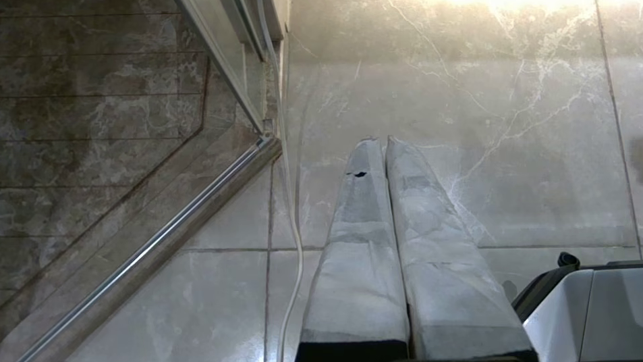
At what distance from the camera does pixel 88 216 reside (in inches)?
26.68

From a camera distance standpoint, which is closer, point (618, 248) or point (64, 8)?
point (618, 248)

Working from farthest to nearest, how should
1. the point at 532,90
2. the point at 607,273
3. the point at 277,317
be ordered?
the point at 532,90 → the point at 277,317 → the point at 607,273

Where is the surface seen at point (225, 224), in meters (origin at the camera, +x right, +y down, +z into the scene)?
(-0.153, 0.069, 0.690)

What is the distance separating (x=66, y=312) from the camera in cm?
63.5

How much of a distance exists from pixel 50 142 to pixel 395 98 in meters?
0.56

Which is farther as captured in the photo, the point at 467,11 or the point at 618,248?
the point at 467,11

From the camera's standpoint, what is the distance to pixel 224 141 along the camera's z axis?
0.70 meters

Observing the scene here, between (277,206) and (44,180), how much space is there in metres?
0.36

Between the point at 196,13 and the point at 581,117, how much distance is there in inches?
24.95

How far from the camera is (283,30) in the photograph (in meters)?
0.74

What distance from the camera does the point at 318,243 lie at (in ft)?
2.23

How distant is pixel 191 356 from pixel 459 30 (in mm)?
692

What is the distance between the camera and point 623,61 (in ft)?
2.39

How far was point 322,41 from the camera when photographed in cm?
77.4

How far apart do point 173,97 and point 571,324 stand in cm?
64.7

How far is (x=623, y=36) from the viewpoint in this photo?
741 millimetres

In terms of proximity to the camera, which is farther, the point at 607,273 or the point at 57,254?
the point at 57,254

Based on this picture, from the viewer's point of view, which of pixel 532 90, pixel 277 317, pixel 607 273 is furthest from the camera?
pixel 532 90

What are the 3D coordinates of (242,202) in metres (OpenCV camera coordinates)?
(-0.128, 0.035, 0.700)

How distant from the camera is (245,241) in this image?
682mm

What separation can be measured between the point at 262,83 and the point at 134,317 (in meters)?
0.41

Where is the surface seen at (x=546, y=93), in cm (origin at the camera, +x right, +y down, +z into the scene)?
(38.3, -14.9, 72.3)
